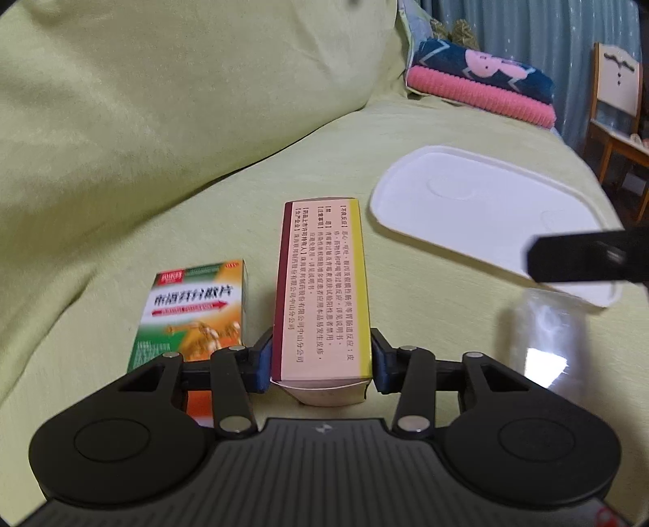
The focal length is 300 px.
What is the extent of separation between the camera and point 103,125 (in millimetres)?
234

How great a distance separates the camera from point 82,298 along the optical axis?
24.4cm

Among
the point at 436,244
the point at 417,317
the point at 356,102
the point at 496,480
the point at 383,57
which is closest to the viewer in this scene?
the point at 496,480

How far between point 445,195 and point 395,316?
0.166 m

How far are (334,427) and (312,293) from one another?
78mm

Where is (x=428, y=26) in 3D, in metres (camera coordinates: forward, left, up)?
(0.883, -0.414, 0.942)

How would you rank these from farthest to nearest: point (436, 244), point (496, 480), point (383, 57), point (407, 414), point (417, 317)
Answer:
point (383, 57), point (436, 244), point (417, 317), point (407, 414), point (496, 480)

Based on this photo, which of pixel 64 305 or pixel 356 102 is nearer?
pixel 64 305

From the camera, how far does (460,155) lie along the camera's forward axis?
1.238 feet

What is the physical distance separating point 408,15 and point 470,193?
2.763 feet

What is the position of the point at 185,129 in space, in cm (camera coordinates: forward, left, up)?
(32.6, 17.3, 16.8)

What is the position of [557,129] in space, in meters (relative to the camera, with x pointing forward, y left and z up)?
(1.283, -1.399, 0.803)

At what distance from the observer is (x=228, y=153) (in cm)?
39.7

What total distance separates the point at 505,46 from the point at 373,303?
6.203 ft

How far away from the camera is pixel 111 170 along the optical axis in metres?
0.262

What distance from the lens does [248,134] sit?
1.344ft

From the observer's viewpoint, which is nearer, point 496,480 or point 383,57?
point 496,480

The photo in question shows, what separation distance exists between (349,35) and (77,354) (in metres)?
0.721

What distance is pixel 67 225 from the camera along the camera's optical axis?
0.237 metres

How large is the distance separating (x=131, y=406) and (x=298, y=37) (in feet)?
1.766

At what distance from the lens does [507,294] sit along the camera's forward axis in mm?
207

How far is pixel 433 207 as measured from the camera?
11.31 inches

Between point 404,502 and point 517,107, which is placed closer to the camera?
point 404,502
